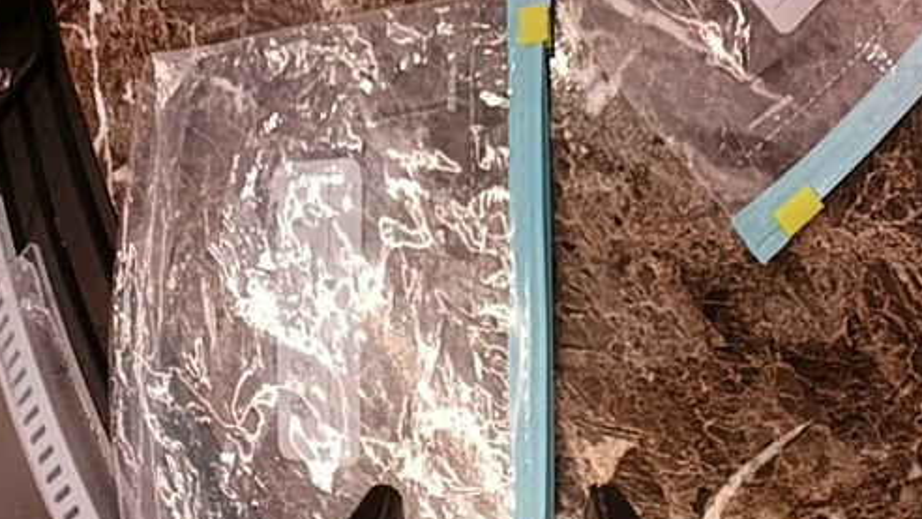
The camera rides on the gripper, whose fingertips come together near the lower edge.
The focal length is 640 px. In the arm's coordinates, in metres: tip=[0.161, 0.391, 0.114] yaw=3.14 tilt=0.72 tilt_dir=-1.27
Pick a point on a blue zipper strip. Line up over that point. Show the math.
Blue zipper strip: at (861, 130)
Spot straight below the gripper: (581, 429)
Offset right in the image ≈ 0.092 m
Offset up in the image ≈ 0.085 m
Image right, in the arm's axes = (cos(yaw), sin(yaw)) = (cos(3.14), sin(3.14)) = (-1.000, 0.002)
Image up, in the arm's axes = (-sin(yaw), cos(yaw)) = (-0.002, -1.000)
Move = offset right * image right + offset up * image up = 0.092 * (-1.000, 0.002) + 0.085 * (-0.002, -1.000) = (-0.092, -0.085) m
Goal = tip + move = (0.161, 0.391) + (-0.092, -0.085) = (0.069, 0.306) m
Distance to move = sqrt((-0.092)^2 + (-0.085)^2) = 0.125 m
Already lined up (within 0.02 m)? 0.125 >= 0.02, so no
